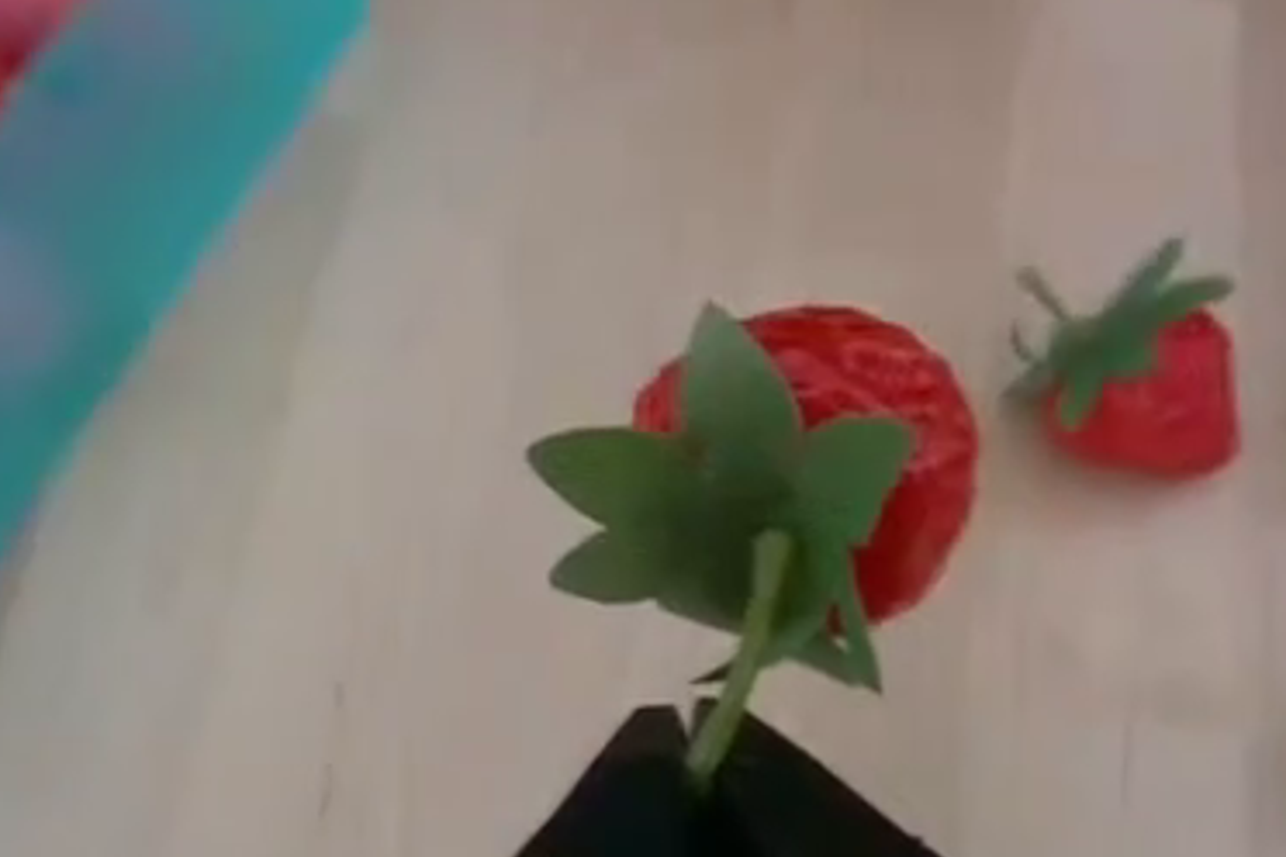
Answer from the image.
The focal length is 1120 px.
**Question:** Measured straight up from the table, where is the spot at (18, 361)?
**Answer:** Its height is 1.1 in.

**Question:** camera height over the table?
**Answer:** It's 8.2 in up.

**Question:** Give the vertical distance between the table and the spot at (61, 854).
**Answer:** It's 0.0 in up.

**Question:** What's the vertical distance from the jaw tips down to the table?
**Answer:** The drop is 3.8 in.

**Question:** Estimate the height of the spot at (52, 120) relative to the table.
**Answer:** Its height is 2.3 in.

